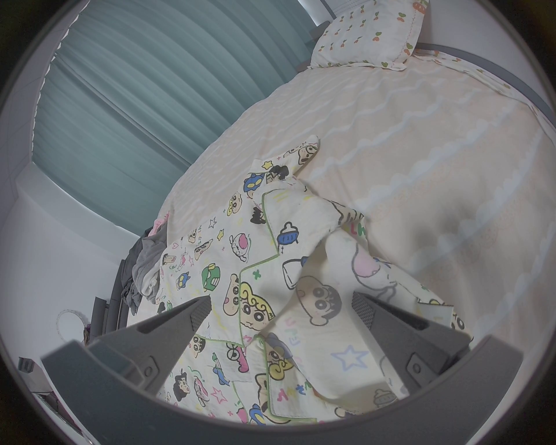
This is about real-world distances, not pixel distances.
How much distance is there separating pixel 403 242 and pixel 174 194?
124.2 cm

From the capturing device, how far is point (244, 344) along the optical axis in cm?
12.9

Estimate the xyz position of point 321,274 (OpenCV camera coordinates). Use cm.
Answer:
(4.1, 4.8, 13.3)

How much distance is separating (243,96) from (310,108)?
3.578 ft

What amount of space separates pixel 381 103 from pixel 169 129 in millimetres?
1581

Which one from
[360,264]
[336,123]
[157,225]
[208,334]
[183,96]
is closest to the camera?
[360,264]

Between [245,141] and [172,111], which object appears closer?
[245,141]

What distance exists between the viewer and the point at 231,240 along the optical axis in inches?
9.38

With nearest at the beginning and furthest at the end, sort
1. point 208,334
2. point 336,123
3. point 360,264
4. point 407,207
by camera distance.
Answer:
point 360,264 → point 407,207 → point 208,334 → point 336,123

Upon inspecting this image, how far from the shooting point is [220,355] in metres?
0.146

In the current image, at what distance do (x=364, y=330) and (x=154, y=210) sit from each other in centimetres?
229.1

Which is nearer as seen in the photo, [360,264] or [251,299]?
[360,264]

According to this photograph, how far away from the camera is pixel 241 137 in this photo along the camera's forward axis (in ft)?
1.861

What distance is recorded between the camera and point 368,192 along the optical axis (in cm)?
14.6

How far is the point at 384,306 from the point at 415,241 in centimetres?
8.1

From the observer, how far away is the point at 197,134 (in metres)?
1.164

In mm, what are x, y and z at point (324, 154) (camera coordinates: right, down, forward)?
(73, -105, 213)

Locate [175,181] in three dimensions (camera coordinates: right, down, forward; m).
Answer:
(-1.135, -0.461, 1.434)

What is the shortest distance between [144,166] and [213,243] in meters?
1.704

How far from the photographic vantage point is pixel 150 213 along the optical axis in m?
1.646

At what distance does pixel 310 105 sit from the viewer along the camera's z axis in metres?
0.341

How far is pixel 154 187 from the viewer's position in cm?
140.8

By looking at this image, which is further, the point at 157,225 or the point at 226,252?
the point at 157,225
